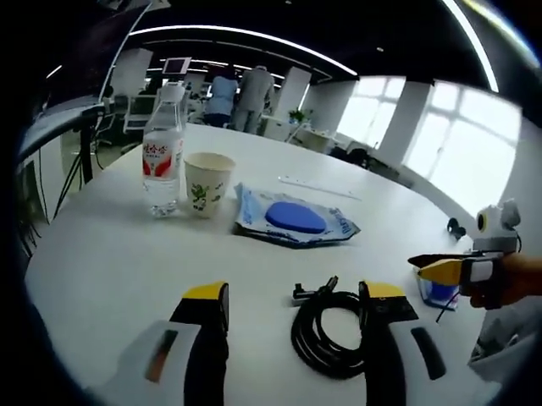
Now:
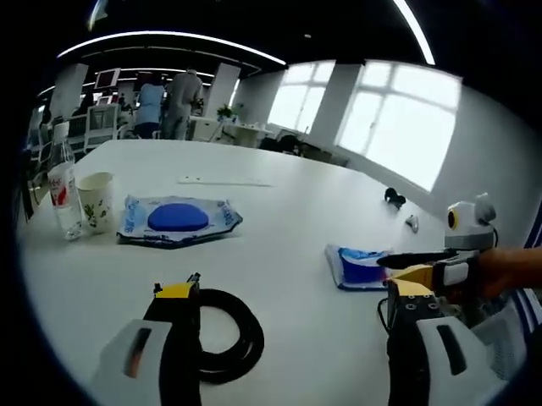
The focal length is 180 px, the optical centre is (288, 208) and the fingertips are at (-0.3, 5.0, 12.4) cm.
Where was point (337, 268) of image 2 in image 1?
[425, 285]
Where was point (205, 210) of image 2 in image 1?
[320, 214]
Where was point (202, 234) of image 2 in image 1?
[326, 239]
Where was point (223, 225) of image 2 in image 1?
[340, 232]
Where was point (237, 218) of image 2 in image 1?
[354, 229]
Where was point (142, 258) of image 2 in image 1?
[265, 254]
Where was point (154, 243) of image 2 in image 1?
[278, 239]
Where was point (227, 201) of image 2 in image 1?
[337, 209]
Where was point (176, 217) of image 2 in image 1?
[295, 217]
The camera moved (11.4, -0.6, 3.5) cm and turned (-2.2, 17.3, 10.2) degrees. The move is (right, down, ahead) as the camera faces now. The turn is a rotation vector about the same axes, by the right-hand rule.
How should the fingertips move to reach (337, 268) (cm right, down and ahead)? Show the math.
In image 1: (425, 285)
Lens distortion: too large to triangulate
Depth by eye ≈ 28.2 cm
Right of the camera ≈ 8.3 cm
Down from the camera ≈ 9.9 cm
Offset = (right, down, depth) − fingertips = (8.3, 9.9, 28.2) − (-0.3, 5.0, 12.4) = (8.6, 4.9, 15.8) cm
Would closing now pinch that exact spot? no
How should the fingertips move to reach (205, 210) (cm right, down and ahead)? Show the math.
In image 1: (320, 214)
Lens distortion: too large to triangulate
Depth by eye ≈ 31.8 cm
Right of the camera ≈ -15.8 cm
Down from the camera ≈ 0.2 cm
Offset = (right, down, depth) − fingertips = (-15.8, 0.2, 31.8) − (-0.3, 5.0, 12.4) = (-15.5, -4.8, 19.4) cm
Would closing now pinch that exact spot? no
